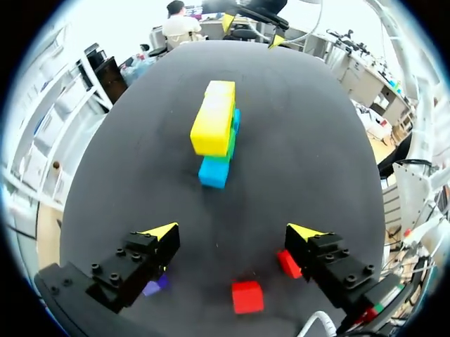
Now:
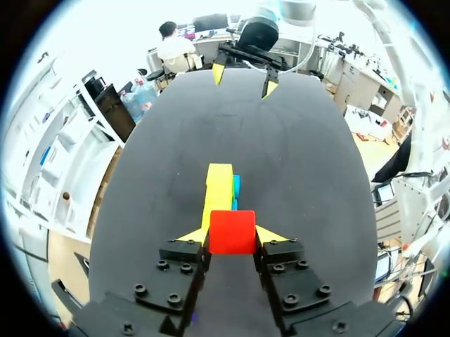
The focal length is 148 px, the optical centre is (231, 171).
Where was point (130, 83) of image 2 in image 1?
[131, 59]
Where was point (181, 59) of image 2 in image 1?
[185, 37]
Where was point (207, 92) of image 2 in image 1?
[210, 55]
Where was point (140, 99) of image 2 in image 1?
[140, 73]
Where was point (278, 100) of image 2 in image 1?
[282, 67]
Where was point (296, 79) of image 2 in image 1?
[301, 57]
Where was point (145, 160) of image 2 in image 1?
[138, 107]
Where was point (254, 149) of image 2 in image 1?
[256, 99]
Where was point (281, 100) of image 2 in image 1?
[286, 68]
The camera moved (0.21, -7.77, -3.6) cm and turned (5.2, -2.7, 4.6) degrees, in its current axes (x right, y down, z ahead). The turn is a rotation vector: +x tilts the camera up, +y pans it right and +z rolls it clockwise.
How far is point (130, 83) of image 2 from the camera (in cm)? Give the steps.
Same point in image 1: (131, 59)
Lens distortion: too large to triangulate
Depth by eye ≈ 157.4 cm
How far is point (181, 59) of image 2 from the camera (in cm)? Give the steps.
Same point in image 1: (185, 37)
Lens distortion: too large to triangulate
Depth by eye ≈ 139.8 cm
